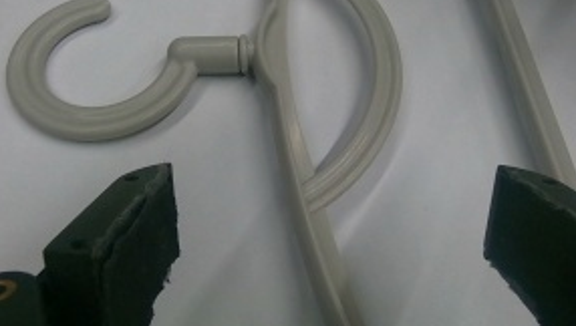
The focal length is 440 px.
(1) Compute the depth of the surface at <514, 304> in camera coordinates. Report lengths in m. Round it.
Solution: 0.13
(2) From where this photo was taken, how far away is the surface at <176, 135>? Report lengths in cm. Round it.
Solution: 16
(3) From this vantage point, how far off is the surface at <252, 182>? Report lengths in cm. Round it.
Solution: 15
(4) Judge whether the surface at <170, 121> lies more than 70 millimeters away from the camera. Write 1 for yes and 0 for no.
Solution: 1
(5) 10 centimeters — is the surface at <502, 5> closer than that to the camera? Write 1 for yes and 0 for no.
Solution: 0
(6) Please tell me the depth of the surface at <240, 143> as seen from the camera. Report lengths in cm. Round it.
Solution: 15
